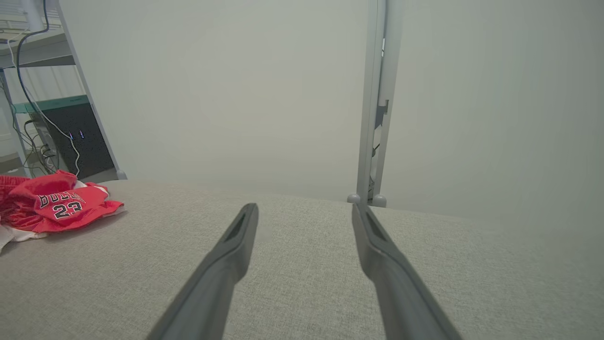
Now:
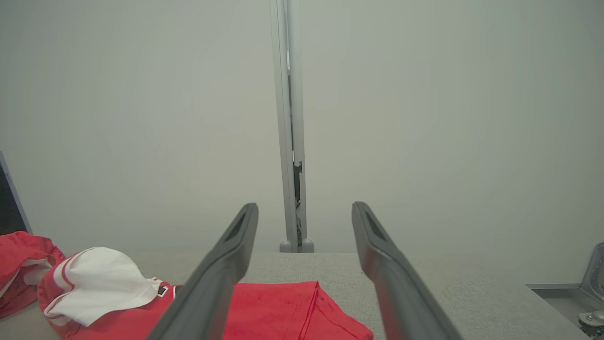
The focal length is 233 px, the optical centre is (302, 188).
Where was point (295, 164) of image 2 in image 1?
[380, 103]
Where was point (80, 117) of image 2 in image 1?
[152, 43]
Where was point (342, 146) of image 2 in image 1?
[447, 81]
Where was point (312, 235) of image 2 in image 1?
[385, 191]
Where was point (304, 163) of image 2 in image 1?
[391, 102]
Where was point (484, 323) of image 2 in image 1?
out of view
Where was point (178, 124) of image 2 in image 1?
[249, 51]
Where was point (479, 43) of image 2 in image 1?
out of view
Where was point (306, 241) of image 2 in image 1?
[377, 196]
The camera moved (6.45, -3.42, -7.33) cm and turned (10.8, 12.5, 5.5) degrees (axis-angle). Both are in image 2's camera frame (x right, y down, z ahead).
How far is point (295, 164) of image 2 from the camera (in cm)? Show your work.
Match in image 1: (380, 103)
Lens distortion: small
With the camera's turn undone = (380, 103) rotated by (-10.8, -12.5, -5.5) degrees = (318, 149)
Shift in x = 318 - 295 = 23 px
Pixels from centre = 318 - 302 = 16 px
Depth = (focal length · move right - pixels from centre · move ahead) / shift = (233 · 6.45 - 16 · (-7.33)) / 23 = (1502.85 - (-117.28)) / 23 = 1620.13 / 23 = 70.4 cm
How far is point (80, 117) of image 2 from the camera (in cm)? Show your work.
Match in image 1: (152, 43)
Lens distortion: too large to triangulate
Estimated depth ≈ 70.1 cm
